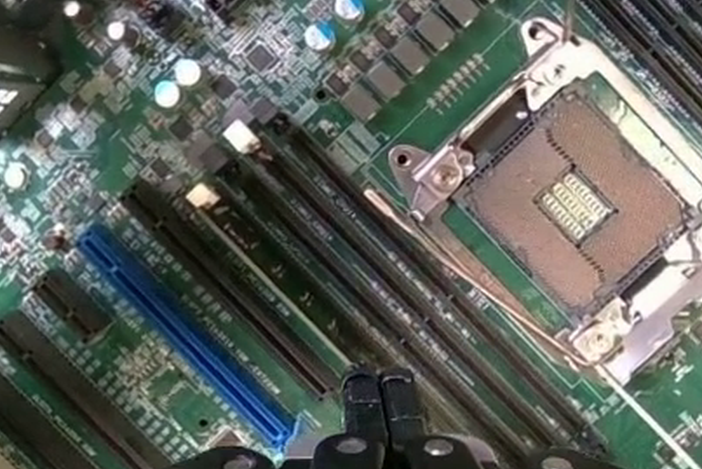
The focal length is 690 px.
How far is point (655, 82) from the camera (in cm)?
21.0
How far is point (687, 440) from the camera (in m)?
0.217
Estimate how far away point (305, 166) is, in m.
0.217
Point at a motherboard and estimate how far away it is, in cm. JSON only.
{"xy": [345, 95], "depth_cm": 20.9}
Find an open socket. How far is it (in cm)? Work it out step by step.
Position in the image: (575, 197)
Edges: (484, 106), (679, 313)
Size in the image = √((679 − 484)² + (313 − 106)²) = 284 px
Physical size ≈ 8.5 cm
Distance from the camera = focal length × physical size / size in the image = 690 × 8.5 / 284 = 20.7 cm
